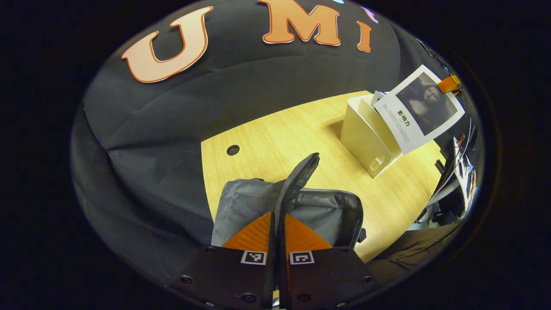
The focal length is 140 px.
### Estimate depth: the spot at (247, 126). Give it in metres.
The camera is 0.655 metres from the spot at (247, 126).

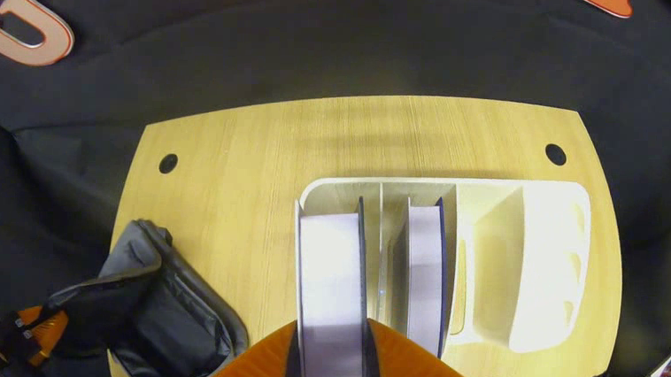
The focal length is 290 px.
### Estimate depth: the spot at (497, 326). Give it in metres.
The camera is 0.281 metres from the spot at (497, 326).

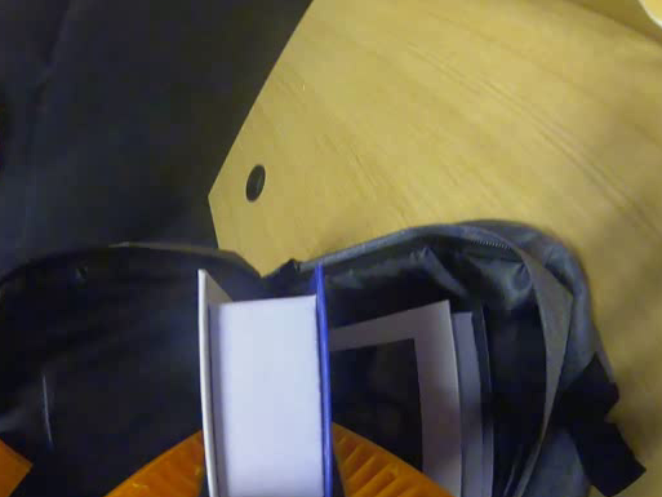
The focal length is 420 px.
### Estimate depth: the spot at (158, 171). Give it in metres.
The camera is 0.632 metres from the spot at (158, 171).

